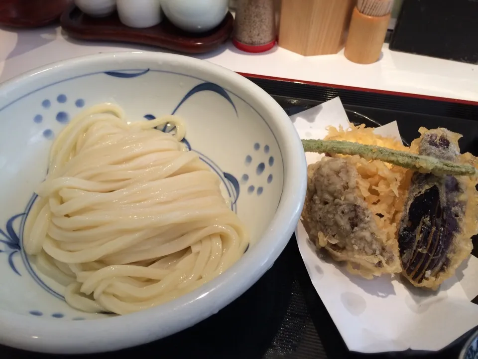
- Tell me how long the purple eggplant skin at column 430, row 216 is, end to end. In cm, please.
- approximately 10.5 centimetres
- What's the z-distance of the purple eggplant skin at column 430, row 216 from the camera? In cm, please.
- approximately 32.8 centimetres
